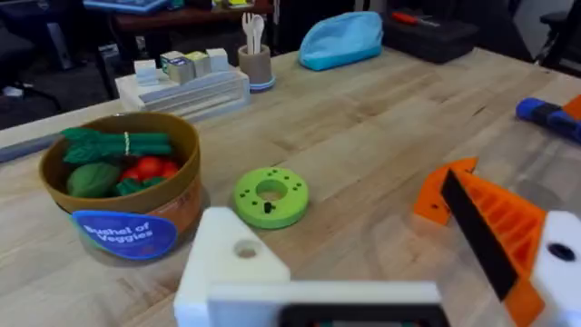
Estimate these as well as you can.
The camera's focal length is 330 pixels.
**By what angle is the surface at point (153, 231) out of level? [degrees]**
83°.

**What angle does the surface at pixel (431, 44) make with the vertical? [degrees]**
4°.

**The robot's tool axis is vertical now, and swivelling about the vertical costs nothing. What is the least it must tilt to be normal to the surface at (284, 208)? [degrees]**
3°.

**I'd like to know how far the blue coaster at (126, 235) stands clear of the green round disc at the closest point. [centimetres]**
6.8 cm.

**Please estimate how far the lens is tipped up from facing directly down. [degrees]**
52°.

